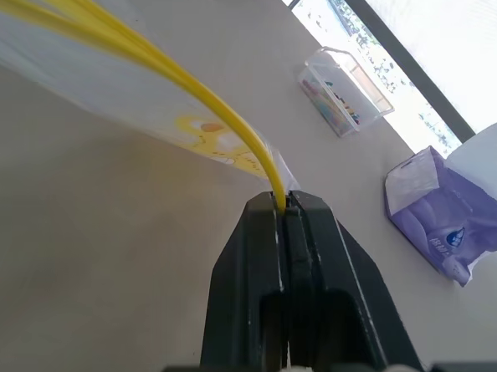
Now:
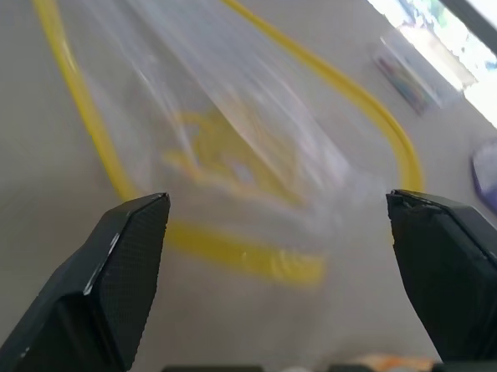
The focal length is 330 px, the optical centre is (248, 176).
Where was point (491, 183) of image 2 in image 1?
[398, 206]
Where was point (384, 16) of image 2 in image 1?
[312, 37]
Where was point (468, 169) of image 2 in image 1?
[380, 191]
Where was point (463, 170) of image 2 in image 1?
[375, 193]
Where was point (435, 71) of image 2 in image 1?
[354, 96]
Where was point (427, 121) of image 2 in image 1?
[345, 144]
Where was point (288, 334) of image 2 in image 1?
out of view
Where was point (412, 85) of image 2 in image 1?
[332, 109]
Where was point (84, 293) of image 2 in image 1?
on the gripper
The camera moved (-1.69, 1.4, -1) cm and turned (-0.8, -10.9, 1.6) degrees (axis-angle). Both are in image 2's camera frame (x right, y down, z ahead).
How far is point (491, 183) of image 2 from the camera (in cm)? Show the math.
Match in image 1: (398, 206)
Lens distortion: small
Without the rotation = (398, 206) rotated by (0.8, 10.9, -1.6) degrees = (483, 199)
Parallax in y = 199 - 183 = 16 px
Pixels from centre = 199 - 176 = 23 px
Depth = (focal length * move down - pixels from centre * move ahead) / parallax = (330 * 1.4 - 23 * (-1)) / 16 = (462 - (-23)) / 16 = 485 / 16 = 30.3 cm
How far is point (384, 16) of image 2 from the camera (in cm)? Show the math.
Match in image 1: (312, 37)
Lens distortion: small
Without the rotation = (312, 37) rotated by (0.8, 10.9, -1.6) degrees = (377, 21)
Parallax in x = 377 - 384 = -7 px, too small to triangulate
Depth ~ 51.8 cm
